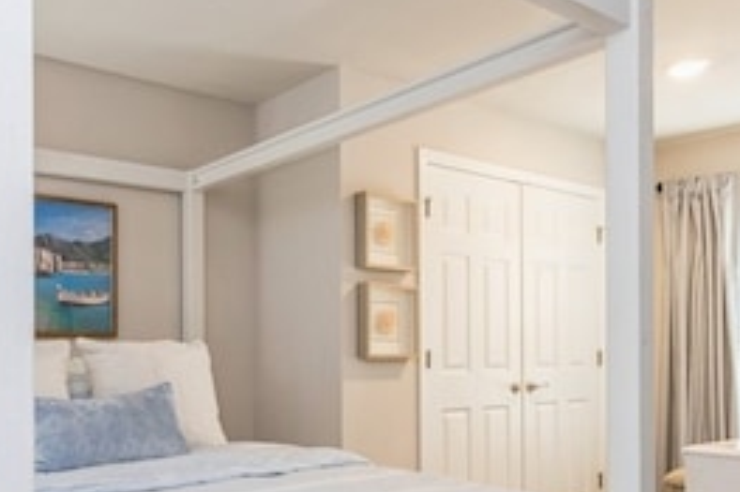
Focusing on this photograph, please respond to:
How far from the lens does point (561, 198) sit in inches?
194

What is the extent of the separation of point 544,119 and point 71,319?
304 cm

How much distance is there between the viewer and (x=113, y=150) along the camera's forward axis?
3.56 m

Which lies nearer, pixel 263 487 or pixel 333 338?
pixel 263 487

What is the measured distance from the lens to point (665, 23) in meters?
3.55

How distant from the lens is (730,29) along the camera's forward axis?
11.9 feet

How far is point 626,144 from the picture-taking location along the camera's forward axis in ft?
6.54

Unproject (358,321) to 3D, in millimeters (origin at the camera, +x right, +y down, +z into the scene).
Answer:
(-81, 380, 3653)

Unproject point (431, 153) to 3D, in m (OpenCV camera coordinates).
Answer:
(0.27, -0.45, 4.13)

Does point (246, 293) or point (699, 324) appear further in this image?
point (699, 324)

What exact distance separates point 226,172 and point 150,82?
2.48 feet

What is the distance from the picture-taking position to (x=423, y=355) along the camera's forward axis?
388cm

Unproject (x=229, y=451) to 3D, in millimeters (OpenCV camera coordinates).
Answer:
(-527, 761, 2653)

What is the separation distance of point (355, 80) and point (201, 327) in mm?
1392

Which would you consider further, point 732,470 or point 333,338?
point 333,338

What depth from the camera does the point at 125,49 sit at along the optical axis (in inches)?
132

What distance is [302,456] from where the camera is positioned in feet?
8.17

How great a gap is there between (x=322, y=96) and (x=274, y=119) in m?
0.39

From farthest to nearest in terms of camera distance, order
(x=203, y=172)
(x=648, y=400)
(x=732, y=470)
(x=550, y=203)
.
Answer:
(x=550, y=203), (x=203, y=172), (x=732, y=470), (x=648, y=400)

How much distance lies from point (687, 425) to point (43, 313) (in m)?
3.90

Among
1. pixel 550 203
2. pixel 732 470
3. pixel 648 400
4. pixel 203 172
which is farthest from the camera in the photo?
pixel 550 203

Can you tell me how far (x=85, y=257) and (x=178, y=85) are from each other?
104cm

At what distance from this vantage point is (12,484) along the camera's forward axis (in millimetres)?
851
